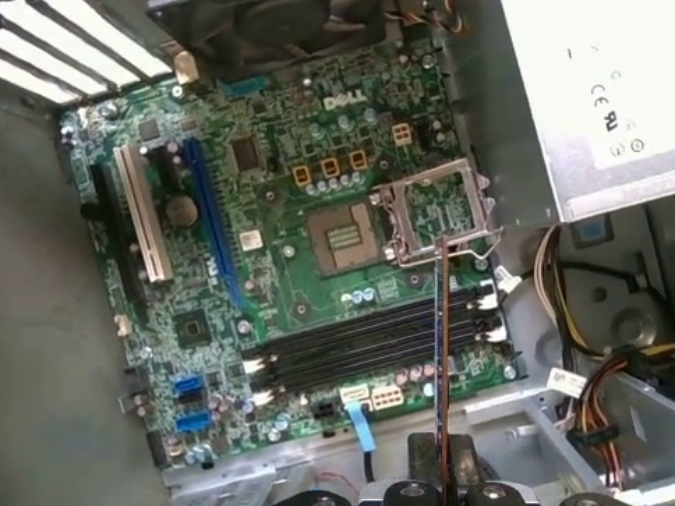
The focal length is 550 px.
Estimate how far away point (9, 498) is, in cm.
24.3
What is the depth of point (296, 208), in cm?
35.2
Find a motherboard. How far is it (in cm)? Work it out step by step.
Location: (269, 213)
Edge pixels: (108, 290), (490, 204)
Apparent size = √((490 − 108)² + (290 − 204)²) = 392 px
True size ≈ 25.0 cm
Depth = focal length × true size / apparent size = 550 × 25.0 / 392 = 35.1 cm
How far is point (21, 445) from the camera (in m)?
0.26
